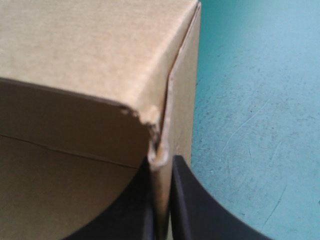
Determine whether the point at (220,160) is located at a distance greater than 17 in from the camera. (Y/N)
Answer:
N
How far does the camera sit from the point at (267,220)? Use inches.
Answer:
9.3 in
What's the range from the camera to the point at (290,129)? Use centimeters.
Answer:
28.7 cm
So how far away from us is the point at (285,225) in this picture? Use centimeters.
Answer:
23.1 cm
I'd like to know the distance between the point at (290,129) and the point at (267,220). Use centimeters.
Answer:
10.9 cm
